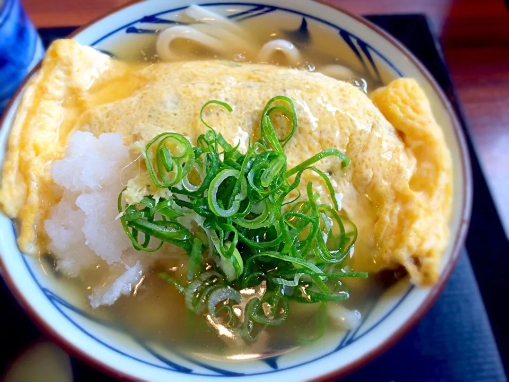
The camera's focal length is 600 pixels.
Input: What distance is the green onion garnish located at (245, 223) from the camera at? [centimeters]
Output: It's roughly 20.6 cm from the lens.
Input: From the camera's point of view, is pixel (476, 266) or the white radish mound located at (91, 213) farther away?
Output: Pixel (476, 266), it's more distant.
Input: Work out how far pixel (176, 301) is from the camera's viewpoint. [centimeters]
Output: About 22.8 cm from the camera.
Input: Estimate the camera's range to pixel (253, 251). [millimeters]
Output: 214 mm or so.
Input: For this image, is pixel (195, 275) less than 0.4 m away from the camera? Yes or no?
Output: yes
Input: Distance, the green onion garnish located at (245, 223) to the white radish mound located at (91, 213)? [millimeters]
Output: Around 56 mm, point to point.
